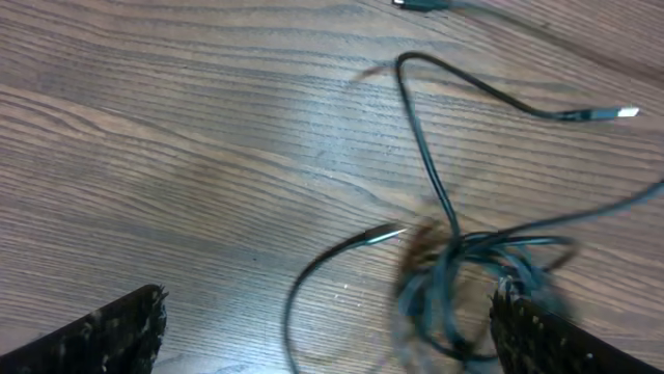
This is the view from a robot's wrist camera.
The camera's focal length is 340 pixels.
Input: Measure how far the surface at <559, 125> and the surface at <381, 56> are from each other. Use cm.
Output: approx. 16.2 centimetres
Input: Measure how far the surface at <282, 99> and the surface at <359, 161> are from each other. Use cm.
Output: approx. 7.3 centimetres
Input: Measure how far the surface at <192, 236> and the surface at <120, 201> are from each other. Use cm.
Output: approx. 5.4 centimetres
